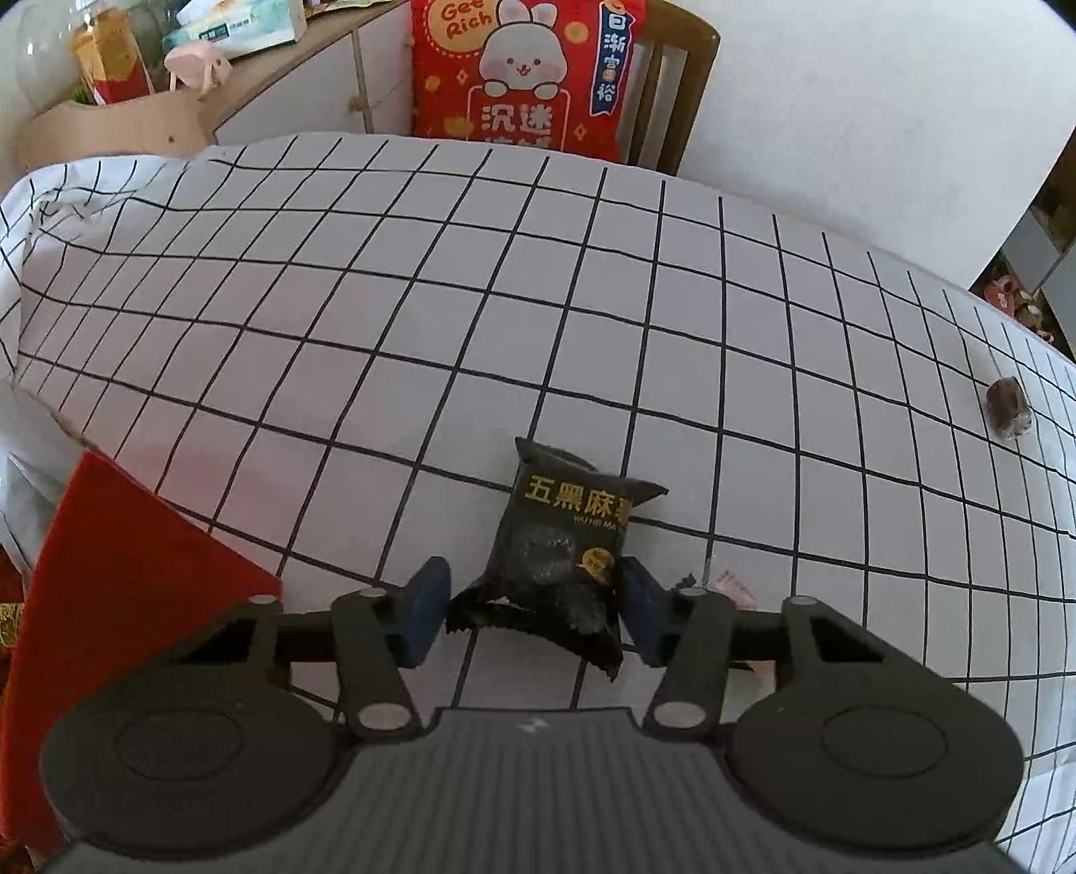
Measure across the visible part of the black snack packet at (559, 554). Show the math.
True span ≈ 5.8 cm
Edges: (535, 635), (587, 462)
Span in pixels = √((587 − 535)² + (635 − 462)²) = 181 px
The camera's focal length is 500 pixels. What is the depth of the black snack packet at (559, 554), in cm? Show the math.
Distance from the camera = focal length × true span ÷ span in pixels = 500 × 5.8 ÷ 181 = 16.0 cm
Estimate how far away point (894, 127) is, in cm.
60.6
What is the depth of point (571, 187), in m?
0.273
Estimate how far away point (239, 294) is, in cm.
22.7
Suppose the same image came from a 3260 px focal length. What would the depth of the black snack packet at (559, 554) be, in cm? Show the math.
Distance from the camera = focal length × true span ÷ span in pixels = 3260 × 5.8 ÷ 181 = 104.5 cm
